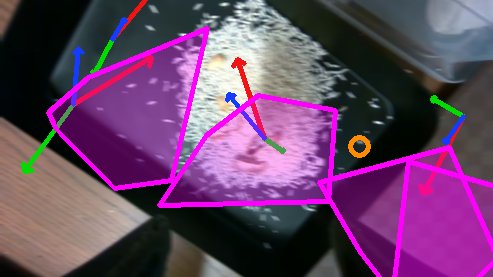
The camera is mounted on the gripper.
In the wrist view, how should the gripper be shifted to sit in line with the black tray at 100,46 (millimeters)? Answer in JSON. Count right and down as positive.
{"right_mm": -119, "down_mm": -51}
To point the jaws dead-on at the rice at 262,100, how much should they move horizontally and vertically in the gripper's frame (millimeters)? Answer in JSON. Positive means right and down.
{"right_mm": 11, "down_mm": -12}
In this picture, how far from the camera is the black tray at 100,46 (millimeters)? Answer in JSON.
{"answer_mm": 200}
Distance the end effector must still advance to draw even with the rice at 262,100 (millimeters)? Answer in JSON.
{"answer_mm": 122}
